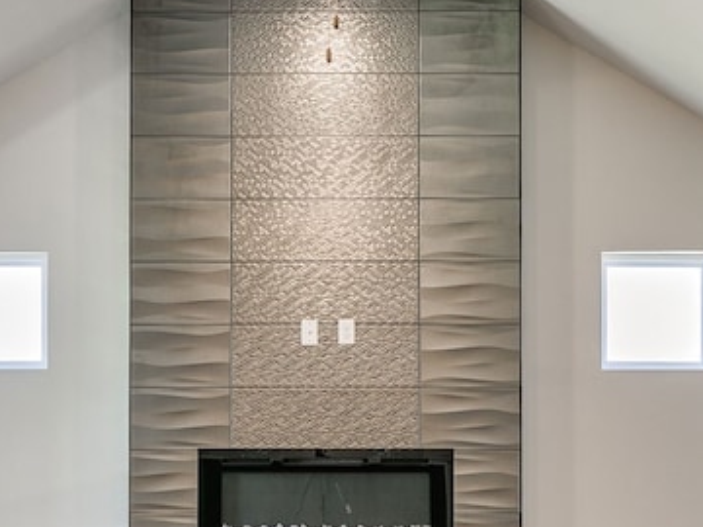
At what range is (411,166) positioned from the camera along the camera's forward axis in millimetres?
5496

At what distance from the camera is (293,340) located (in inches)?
213

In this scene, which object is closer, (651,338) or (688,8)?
(688,8)

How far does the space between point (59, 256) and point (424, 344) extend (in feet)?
5.77

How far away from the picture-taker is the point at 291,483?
5.42m

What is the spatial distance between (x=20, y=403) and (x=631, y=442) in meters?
2.85

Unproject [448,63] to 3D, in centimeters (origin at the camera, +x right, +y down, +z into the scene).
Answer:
(44, -91, 555)

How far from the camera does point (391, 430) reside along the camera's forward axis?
213 inches

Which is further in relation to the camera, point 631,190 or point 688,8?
point 631,190

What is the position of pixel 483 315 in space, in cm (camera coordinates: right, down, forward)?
(59, 23, 545)

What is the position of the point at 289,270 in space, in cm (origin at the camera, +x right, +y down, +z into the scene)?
(-28, 3, 544)

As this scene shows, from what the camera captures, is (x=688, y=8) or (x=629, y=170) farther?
(x=629, y=170)

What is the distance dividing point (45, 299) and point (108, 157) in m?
0.73

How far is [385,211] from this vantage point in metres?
5.47

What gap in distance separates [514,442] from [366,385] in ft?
2.33

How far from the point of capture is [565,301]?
571 cm

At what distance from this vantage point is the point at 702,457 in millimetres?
5657

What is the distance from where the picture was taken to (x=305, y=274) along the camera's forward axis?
5.44 meters

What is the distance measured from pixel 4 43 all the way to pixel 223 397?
1816 millimetres

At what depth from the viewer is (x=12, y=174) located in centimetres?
569

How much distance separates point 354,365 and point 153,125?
55.6 inches
